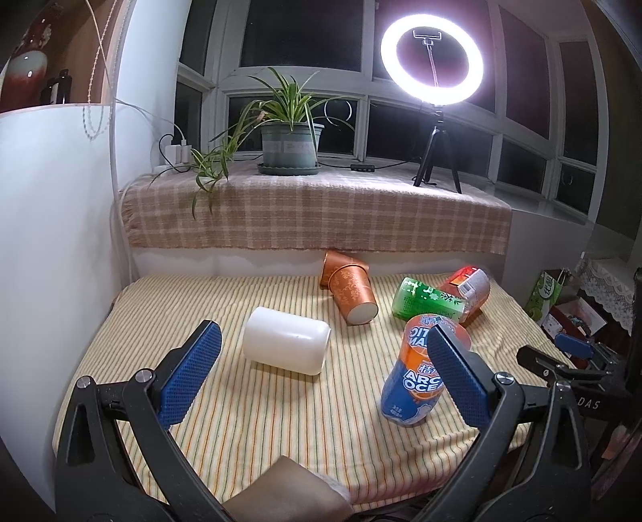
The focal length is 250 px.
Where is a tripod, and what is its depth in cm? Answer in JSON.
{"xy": [438, 126], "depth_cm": 48.7}
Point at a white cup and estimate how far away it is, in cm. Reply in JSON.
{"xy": [287, 345], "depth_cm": 26.2}
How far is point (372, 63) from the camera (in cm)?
91.8
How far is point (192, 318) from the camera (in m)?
0.364
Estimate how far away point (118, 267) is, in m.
0.418
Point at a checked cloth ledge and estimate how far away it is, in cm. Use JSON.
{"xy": [321, 216], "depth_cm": 46.4}
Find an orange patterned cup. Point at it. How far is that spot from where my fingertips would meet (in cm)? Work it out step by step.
Where the fingertips would meet: at (321, 318), depth ~ 13.1 cm
Orange patterned cup: at (353, 289), depth ~ 38.2 cm
Forward = object depth - fingertip depth = 38.2 - 13.1 = 25.1 cm
Right of the fingertips ~ 5.0 cm
Down from the fingertips ~ 2.1 cm
Total distance = sqrt(forward**2 + right**2 + down**2) = sqrt(25.1**2 + 5.0**2 + 2.1**2) = 25.7 cm
